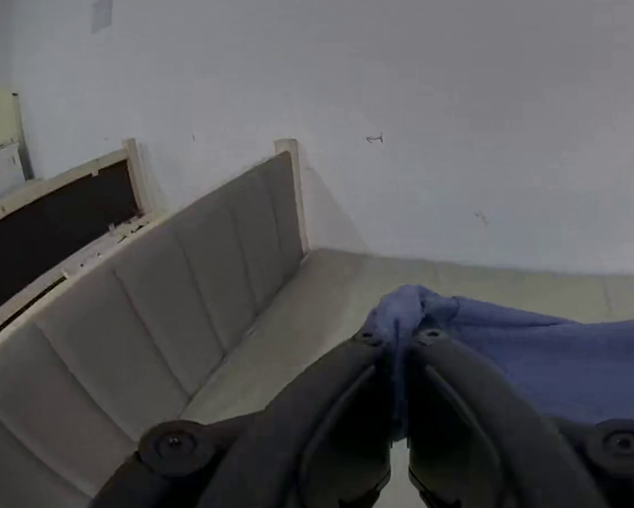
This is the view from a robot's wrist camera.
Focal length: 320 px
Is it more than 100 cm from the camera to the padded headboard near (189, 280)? no
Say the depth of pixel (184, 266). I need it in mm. approximately 623 mm
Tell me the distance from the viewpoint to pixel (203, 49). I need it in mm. approximately 919 mm
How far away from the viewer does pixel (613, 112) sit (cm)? approximately 51.0 cm
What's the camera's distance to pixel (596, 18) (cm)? approximately 39.9 cm
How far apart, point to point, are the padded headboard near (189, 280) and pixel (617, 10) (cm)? approximately 121.0 cm
